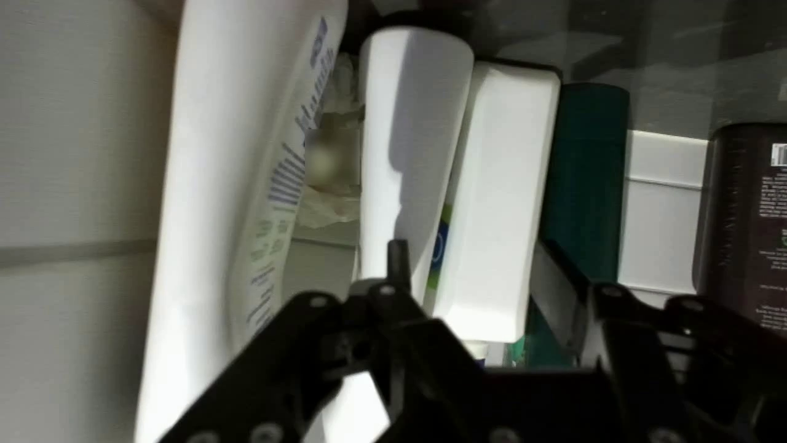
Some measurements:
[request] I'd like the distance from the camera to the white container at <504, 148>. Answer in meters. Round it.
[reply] 0.21m
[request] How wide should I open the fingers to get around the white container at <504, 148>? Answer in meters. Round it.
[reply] 0.04m
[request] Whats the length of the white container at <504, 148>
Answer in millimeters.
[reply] 131mm
